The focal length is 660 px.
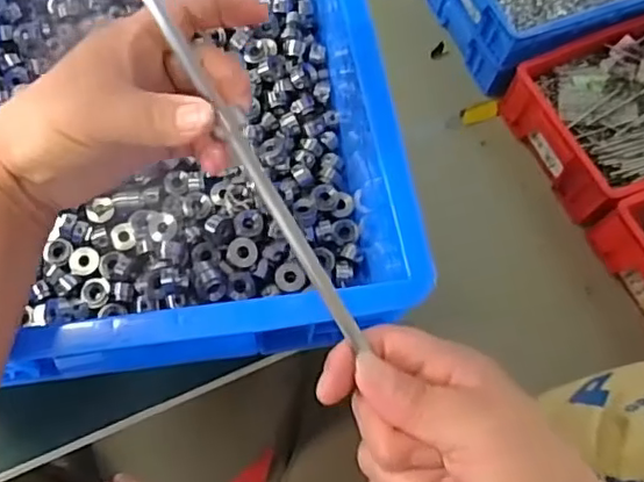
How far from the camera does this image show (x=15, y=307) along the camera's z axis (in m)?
0.312

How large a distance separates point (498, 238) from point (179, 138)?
3.892ft

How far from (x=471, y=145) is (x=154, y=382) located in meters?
1.112

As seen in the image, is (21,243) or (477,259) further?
(477,259)

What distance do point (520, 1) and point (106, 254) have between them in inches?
45.97

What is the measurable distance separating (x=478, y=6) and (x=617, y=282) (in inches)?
23.66

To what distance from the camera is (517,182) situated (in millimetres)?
1382

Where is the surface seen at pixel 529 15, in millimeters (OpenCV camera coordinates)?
(416, -464, 1344)

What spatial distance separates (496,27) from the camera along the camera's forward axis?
1.323 meters

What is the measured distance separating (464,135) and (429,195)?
5.83 inches

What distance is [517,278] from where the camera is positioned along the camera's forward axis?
1362 mm

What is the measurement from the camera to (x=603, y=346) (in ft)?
4.136

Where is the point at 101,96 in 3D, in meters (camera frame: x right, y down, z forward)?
(-0.098, -0.064, 0.277)

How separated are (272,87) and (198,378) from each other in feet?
0.696

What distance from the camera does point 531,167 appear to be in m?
1.377

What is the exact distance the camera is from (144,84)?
1.036 feet

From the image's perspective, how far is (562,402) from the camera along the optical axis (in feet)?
3.340

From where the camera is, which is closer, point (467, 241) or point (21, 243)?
point (21, 243)

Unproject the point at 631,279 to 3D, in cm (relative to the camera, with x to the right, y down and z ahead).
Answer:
(55.0, 6.0, 126.6)

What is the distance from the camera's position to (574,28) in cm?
135.5
